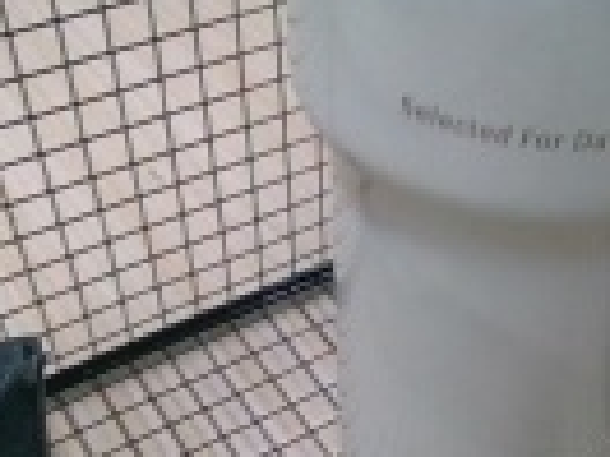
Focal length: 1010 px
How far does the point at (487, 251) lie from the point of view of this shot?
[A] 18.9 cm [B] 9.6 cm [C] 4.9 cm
A

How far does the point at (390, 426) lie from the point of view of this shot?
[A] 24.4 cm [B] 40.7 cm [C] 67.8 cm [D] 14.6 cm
A

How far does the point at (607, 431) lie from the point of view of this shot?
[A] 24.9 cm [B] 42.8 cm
A

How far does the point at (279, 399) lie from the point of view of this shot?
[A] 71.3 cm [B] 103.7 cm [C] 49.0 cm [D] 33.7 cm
D

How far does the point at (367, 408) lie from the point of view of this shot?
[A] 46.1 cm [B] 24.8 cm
B

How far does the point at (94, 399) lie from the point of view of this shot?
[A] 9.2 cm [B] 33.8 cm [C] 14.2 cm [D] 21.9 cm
B

